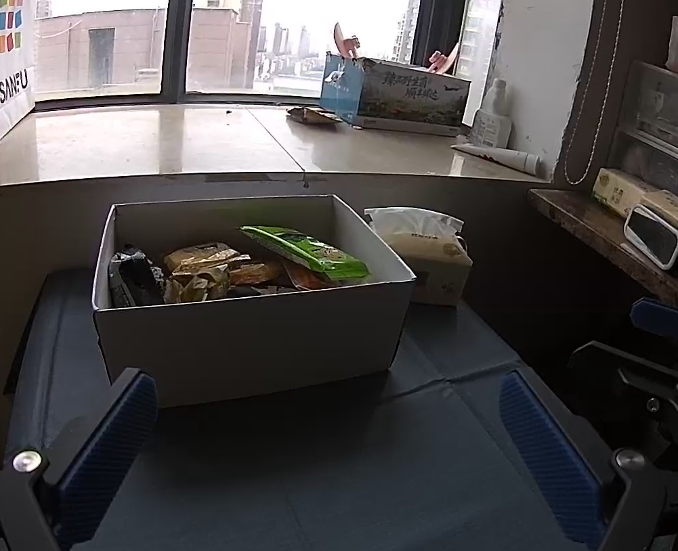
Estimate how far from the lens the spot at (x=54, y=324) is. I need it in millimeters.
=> The depth is 410 millimeters.
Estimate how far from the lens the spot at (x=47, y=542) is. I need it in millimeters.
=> The depth is 46 millimeters.
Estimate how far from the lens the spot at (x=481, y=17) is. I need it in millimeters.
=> The depth is 950 millimeters.
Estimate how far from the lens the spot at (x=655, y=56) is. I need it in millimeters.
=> The depth is 691 millimeters.
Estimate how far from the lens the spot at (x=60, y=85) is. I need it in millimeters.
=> The depth is 807 millimeters.
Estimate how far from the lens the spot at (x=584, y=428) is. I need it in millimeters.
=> The depth is 82 millimeters.
